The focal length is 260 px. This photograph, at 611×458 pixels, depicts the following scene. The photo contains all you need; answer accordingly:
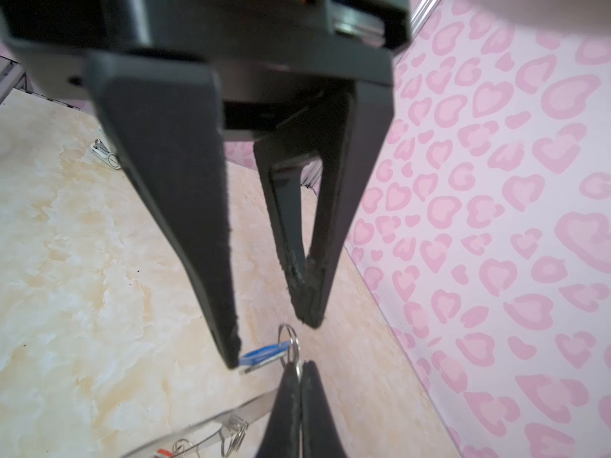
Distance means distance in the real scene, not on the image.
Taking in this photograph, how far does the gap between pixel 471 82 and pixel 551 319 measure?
47.1cm

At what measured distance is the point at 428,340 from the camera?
562 mm

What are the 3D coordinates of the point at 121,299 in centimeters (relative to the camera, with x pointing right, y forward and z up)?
(-22.9, 31.2, -8.2)

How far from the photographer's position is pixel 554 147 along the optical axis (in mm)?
460

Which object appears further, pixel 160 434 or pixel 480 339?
pixel 480 339

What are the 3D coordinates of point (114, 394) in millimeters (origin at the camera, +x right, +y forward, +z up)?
(-191, 251, -155)

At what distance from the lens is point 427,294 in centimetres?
57.8

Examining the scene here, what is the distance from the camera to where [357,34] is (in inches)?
3.03

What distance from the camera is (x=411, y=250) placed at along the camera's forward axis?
620 mm

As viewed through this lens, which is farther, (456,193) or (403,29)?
(456,193)

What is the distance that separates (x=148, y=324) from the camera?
31.1 centimetres

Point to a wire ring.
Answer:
(296, 344)

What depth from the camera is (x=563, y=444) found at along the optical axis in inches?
15.59

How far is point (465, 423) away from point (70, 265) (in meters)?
0.687

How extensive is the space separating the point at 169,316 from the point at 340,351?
0.288 m

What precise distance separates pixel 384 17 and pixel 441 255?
1.876 ft

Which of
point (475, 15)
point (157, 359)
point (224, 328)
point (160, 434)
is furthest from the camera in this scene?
point (475, 15)

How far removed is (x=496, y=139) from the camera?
0.529 meters
